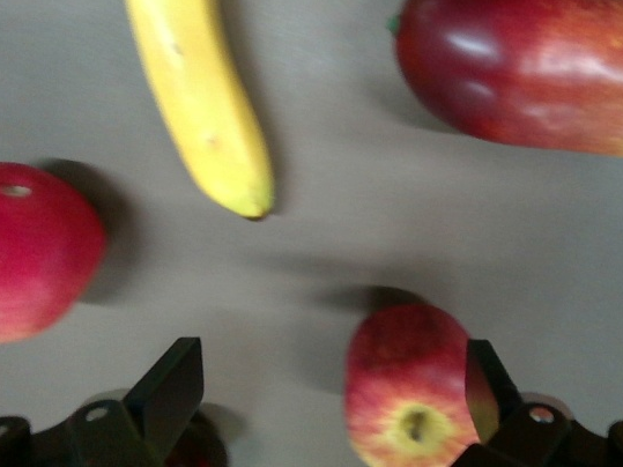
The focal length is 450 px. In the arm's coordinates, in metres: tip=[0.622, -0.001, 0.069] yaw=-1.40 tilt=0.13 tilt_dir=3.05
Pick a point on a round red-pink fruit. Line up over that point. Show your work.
Round red-pink fruit: at (36, 253)
Going straight down, the gripper lands at: (347, 280)
Offset right in the image: about -0.124 m
Offset up in the image: about 0.036 m
Image right, in the arm's axes = (cos(yaw), sin(yaw)) = (cos(-1.40), sin(-1.40)) = (0.170, -0.985)
Image up, in the arm's axes = (-sin(yaw), cos(yaw)) = (0.985, 0.170)
Move = offset right * image right + offset up * image up = -0.124 * (0.170, -0.985) + 0.036 * (0.985, 0.170) = (0.014, 0.128) m
New position = tip + move = (0.622, -0.001) + (0.014, 0.128) = (0.636, 0.127) m
Length of the move = sqrt(0.014^2 + 0.128^2) = 0.129 m
Already lined up (within 0.02 m)? 0.129 >= 0.02, so no
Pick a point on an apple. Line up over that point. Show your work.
Apple: at (410, 387)
Going straight down, the gripper lands at: (347, 280)
Offset right in the image: about 0.029 m
Offset up in the image: about -0.020 m
Image right, in the arm's axes = (cos(yaw), sin(yaw)) = (cos(-1.40), sin(-1.40)) = (0.170, -0.985)
Image up, in the arm's axes = (-sin(yaw), cos(yaw)) = (0.985, 0.170)
Move = offset right * image right + offset up * image up = 0.029 * (0.170, -0.985) + (-0.020) * (0.985, 0.170) = (-0.015, -0.032) m
New position = tip + move = (0.622, -0.001) + (-0.015, -0.032) = (0.607, -0.033) m
Length of the move = sqrt((-0.015)^2 + (-0.032)^2) = 0.035 m
Already lined up (within 0.02 m)? 0.035 >= 0.02, so no
